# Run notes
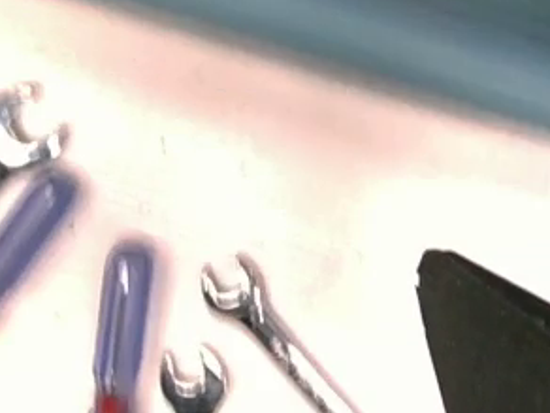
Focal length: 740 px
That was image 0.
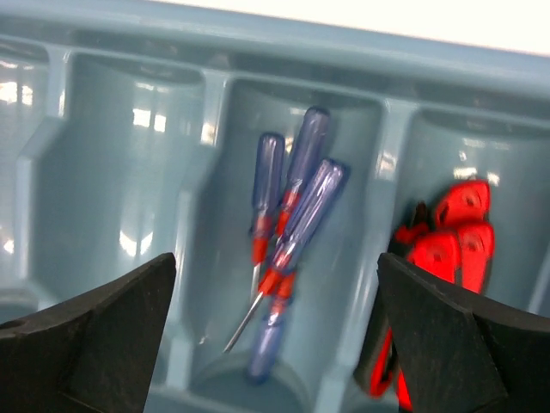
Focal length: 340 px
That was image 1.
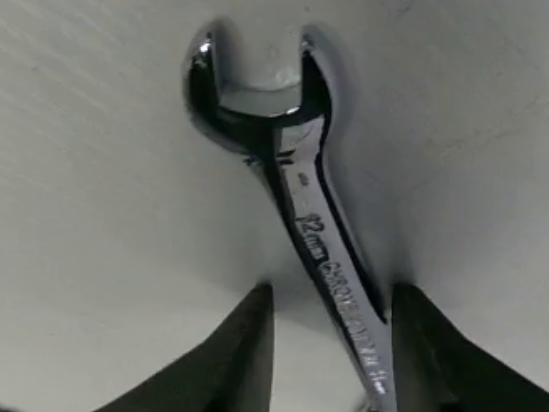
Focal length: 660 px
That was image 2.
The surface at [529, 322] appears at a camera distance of 0.15 metres.
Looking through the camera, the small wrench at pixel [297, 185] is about 0.12 metres away.
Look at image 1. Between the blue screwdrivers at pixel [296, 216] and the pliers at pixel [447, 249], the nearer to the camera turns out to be the pliers.
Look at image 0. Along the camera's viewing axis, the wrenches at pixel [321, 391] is 0.32 metres out.
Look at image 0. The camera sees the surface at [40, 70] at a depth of 0.29 metres.
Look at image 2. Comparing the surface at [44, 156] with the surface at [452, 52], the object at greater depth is the surface at [44, 156].
